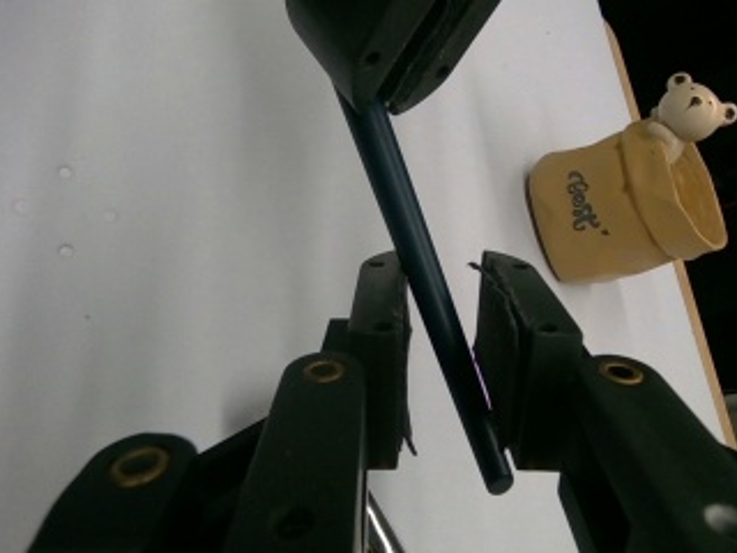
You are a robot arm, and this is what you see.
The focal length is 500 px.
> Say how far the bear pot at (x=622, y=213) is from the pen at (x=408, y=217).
about 196 millimetres
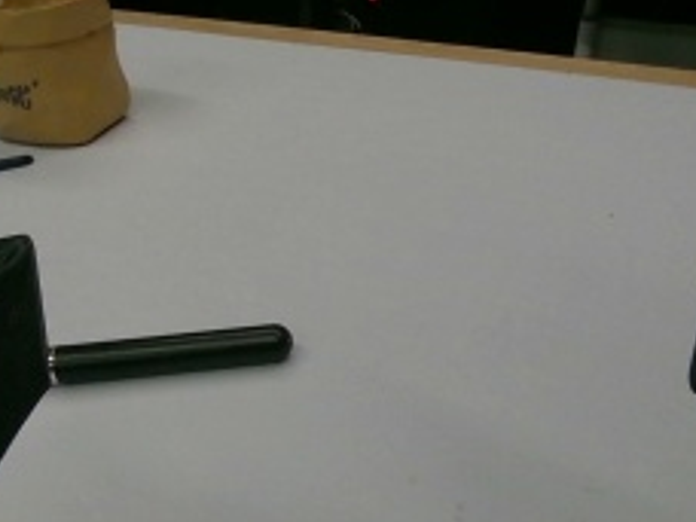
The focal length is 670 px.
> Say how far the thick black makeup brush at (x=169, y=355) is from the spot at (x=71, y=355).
about 30 millimetres
